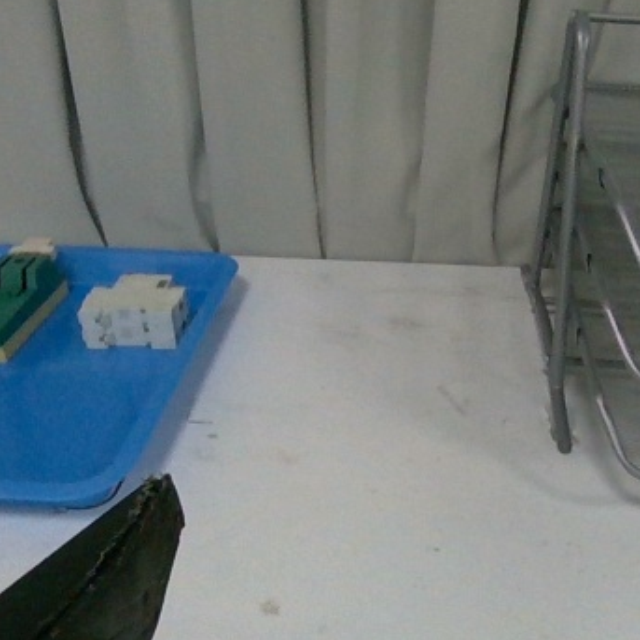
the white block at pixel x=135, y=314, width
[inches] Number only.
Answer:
3.3
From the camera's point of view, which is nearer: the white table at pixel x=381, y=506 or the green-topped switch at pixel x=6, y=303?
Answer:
white table
